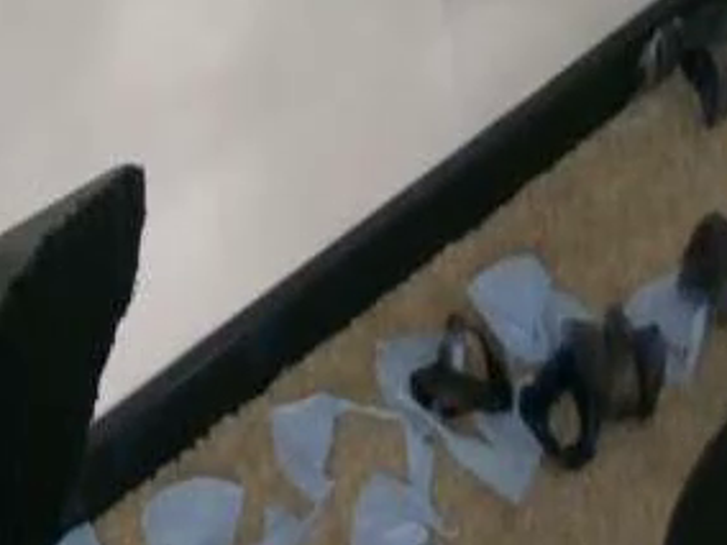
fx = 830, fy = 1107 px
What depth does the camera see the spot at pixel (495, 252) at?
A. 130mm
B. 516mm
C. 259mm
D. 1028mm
B
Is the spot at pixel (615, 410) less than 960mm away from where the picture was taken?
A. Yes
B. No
A
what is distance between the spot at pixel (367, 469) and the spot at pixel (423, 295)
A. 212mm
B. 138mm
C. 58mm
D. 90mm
D
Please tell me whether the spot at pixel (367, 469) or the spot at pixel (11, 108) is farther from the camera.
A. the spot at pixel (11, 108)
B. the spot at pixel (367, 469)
B
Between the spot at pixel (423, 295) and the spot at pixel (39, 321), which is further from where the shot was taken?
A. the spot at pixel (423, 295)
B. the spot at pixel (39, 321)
A
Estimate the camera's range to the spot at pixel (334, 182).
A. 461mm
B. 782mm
A
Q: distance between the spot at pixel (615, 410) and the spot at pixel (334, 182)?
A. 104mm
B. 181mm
B
